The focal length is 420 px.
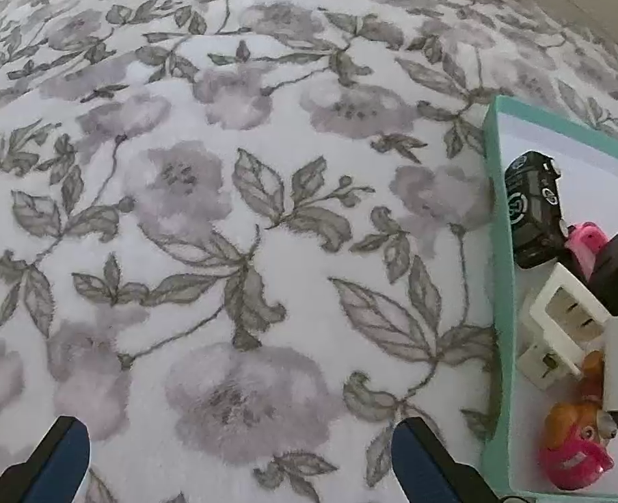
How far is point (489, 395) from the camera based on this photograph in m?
0.19

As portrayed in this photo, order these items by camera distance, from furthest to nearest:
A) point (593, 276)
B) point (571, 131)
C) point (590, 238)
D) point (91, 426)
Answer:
point (571, 131) → point (590, 238) → point (593, 276) → point (91, 426)

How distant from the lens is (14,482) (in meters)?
0.06

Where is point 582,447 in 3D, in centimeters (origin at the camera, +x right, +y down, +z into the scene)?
(12.8, 8.0, 14.5)

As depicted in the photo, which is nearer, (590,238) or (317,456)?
(317,456)

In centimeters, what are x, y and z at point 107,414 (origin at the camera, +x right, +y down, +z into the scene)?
(-9.5, 7.7, 17.2)

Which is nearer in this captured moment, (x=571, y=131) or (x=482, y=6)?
(x=571, y=131)

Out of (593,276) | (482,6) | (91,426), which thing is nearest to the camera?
(91,426)

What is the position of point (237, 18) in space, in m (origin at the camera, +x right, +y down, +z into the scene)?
(-0.053, -0.206, 0.325)

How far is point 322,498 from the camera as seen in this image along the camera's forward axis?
0.534 ft

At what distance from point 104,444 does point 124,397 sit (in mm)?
25

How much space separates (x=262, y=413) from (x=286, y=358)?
0.091 ft

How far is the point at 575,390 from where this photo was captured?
190 mm

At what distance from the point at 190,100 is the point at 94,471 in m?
0.24

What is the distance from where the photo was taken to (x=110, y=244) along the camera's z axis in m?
0.22

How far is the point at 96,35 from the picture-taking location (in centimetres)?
32.2

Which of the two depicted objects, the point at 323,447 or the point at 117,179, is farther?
the point at 117,179

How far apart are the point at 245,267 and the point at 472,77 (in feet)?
0.79

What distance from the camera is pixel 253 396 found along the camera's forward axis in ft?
0.60

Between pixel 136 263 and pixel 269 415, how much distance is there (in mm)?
107

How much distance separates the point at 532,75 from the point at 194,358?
0.35 meters

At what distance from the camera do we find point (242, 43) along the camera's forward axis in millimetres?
300

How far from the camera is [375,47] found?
310 millimetres
